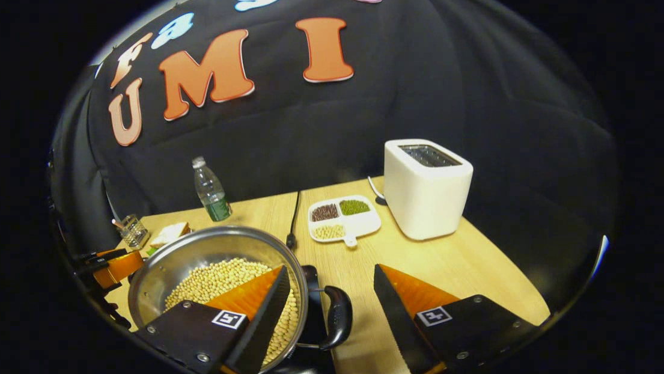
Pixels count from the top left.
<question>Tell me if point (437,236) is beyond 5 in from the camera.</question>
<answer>Yep.</answer>
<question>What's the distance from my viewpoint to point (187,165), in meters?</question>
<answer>Looks like 0.573 m.</answer>
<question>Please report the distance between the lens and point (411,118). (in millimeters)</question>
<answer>The depth is 600 mm.</answer>
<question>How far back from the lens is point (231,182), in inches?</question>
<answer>25.0 in or so.</answer>
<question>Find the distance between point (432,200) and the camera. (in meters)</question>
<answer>Around 0.276 m.</answer>
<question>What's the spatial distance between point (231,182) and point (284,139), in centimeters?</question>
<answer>Just about 27.0 cm.</answer>
